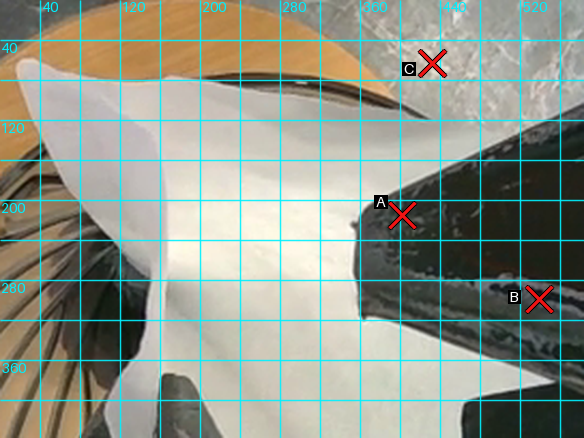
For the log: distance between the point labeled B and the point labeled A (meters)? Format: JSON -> {"result_m": 0.023}
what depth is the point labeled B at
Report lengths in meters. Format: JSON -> {"result_m": 0.079}
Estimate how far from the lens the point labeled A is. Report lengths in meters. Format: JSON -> {"result_m": 0.099}
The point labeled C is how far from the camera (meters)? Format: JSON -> {"result_m": 0.318}
